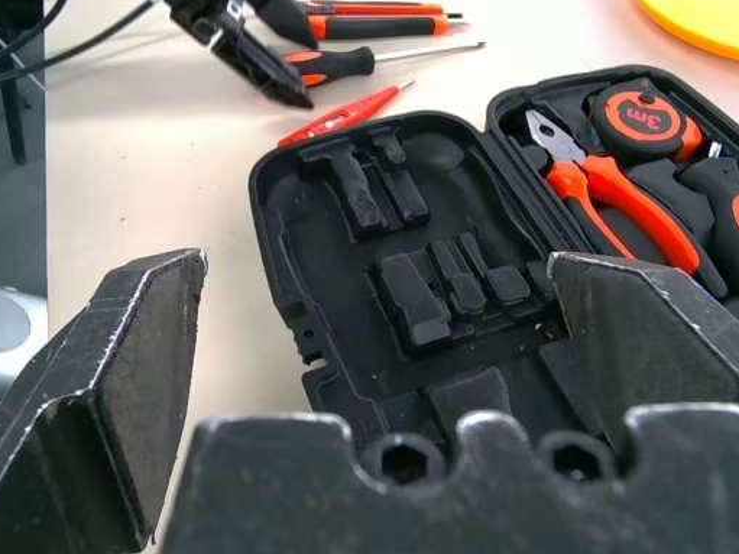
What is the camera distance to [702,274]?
0.28 m

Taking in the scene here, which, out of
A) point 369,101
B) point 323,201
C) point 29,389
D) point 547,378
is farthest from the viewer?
point 369,101

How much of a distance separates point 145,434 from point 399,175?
0.28 metres

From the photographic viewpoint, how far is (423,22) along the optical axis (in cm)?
42.9

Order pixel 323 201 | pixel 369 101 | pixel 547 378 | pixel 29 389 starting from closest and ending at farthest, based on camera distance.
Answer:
pixel 29 389
pixel 547 378
pixel 323 201
pixel 369 101

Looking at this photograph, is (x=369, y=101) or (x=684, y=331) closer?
(x=684, y=331)

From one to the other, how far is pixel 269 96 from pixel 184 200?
0.10m

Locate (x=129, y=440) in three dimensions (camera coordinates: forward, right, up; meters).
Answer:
(0.064, -0.027, -0.018)

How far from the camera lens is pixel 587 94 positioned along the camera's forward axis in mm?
365

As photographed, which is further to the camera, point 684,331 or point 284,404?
point 284,404

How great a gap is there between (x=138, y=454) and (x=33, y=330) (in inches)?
18.06

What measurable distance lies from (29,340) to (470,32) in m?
0.43

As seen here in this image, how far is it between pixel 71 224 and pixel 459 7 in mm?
345

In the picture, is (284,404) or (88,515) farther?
(284,404)

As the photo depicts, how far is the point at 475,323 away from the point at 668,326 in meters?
0.20

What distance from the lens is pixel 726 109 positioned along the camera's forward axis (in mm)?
403

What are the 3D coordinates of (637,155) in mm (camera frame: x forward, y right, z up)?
(334, 155, 71)

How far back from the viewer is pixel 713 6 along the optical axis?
0.46 m

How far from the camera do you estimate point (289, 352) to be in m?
0.28

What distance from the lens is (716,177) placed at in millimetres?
320

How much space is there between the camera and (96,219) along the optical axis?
329 mm

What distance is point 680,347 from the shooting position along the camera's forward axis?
69 mm

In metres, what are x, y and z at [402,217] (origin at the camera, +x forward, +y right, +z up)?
(0.312, 0.018, 0.033)
